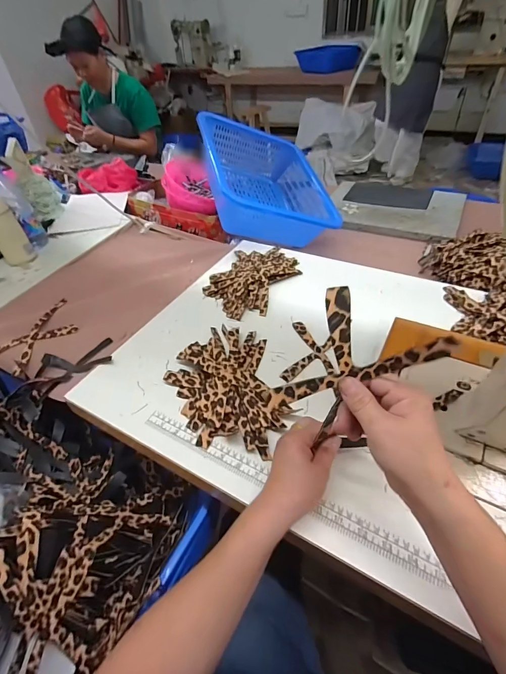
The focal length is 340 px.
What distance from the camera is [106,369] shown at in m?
0.556

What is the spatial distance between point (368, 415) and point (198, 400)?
0.268 meters

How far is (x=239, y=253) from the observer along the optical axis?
77.7cm

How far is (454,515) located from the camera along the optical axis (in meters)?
0.243

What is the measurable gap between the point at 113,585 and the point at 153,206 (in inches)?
35.01

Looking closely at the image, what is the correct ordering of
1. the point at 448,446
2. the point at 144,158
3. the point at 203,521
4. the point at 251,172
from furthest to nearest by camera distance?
the point at 144,158 → the point at 251,172 → the point at 203,521 → the point at 448,446

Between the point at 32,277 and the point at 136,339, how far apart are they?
0.353 meters

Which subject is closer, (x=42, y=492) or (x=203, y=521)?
(x=203, y=521)

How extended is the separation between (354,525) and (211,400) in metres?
0.228

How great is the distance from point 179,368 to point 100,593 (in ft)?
1.019

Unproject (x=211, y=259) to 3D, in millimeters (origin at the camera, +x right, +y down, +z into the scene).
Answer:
(-100, -187, 825)

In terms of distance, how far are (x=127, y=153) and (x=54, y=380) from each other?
1.423 m

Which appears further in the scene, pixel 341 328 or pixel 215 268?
pixel 215 268

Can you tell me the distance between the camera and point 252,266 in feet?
2.309

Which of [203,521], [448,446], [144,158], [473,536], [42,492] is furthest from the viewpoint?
[144,158]

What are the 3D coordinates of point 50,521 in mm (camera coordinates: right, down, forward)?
(-306, 279, 519)

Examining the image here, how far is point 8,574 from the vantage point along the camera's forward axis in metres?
0.391

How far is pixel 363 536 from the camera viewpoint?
0.363 meters

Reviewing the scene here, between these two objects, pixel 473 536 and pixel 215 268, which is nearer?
pixel 473 536

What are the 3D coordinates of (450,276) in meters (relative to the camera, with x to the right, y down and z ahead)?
(0.434, -0.134, 0.756)

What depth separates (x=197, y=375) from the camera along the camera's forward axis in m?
0.534

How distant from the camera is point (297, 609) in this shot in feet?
1.637

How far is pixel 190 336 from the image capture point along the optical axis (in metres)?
0.603
